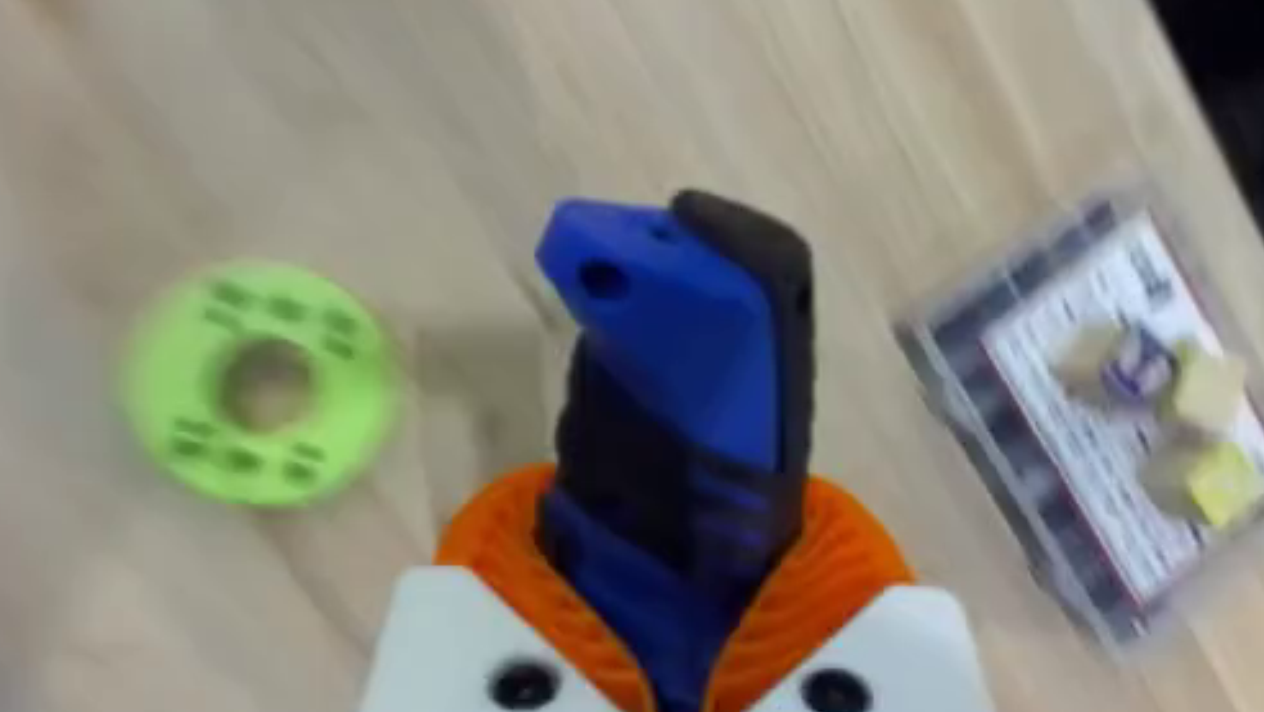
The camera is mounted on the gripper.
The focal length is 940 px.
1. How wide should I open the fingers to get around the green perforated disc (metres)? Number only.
0.092
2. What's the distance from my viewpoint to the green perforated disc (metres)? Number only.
0.334
